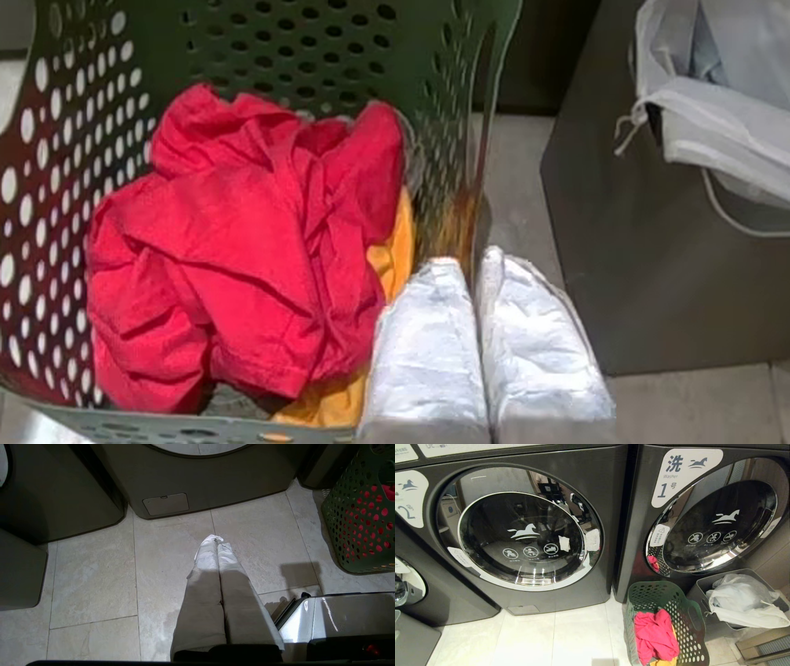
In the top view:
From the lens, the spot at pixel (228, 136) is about 26 in away.
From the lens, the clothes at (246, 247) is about 22 in away.
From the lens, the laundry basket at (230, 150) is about 26 in away.
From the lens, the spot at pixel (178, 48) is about 29 in away.
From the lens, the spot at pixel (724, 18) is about 21 in away.
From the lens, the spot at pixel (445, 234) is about 22 in away.
